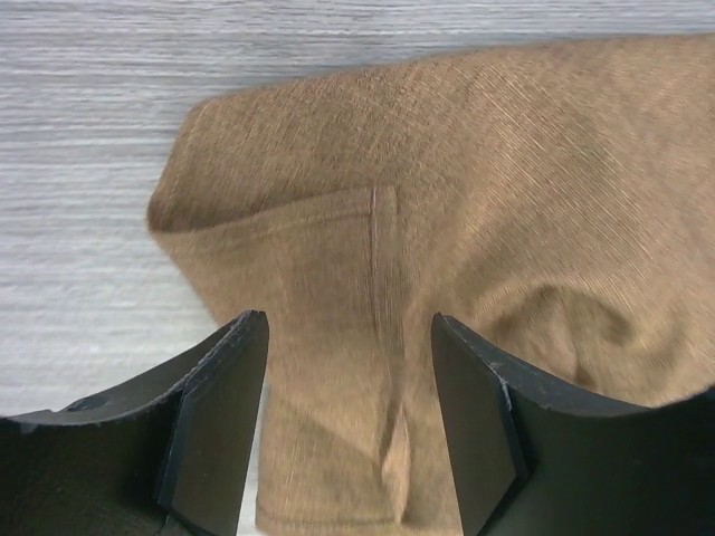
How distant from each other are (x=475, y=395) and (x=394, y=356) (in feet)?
0.338

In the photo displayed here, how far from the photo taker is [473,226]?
19.6cm

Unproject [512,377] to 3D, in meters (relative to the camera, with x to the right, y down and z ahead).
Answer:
(0.031, 0.022, 0.089)

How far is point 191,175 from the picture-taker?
0.187m

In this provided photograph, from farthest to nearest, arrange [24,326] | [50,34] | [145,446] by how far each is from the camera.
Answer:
[24,326], [50,34], [145,446]

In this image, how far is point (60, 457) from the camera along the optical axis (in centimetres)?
4.8

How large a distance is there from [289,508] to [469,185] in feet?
0.555

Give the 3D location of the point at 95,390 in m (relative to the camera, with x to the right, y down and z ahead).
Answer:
(-0.124, 0.057, 0.205)

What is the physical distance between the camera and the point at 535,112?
0.611 ft

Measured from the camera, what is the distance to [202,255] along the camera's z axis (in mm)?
188

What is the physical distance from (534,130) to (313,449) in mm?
175

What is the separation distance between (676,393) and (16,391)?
1.032 feet

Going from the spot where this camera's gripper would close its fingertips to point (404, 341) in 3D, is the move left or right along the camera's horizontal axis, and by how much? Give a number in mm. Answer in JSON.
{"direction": "right", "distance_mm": 24}

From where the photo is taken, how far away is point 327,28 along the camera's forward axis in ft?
0.581

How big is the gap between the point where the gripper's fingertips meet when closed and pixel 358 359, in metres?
0.055

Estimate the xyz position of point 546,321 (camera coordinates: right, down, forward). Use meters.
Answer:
(0.086, 0.023, 0.201)

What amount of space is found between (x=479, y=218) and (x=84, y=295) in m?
0.181

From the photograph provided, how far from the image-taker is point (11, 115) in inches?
7.08

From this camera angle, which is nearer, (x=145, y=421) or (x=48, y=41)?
(x=145, y=421)

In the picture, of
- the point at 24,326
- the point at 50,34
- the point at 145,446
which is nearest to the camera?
the point at 145,446

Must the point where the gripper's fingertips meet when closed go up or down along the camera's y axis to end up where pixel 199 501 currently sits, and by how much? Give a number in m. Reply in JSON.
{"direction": "down", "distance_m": 0.027}

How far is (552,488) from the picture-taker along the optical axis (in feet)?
0.209

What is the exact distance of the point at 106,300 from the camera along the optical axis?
19.7 cm

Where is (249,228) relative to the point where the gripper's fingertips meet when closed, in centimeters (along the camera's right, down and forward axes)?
(-4.3, -3.6, 3.7)

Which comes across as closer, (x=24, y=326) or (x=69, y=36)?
(x=69, y=36)

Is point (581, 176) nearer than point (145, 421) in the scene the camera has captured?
No

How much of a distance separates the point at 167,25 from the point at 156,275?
0.104 metres
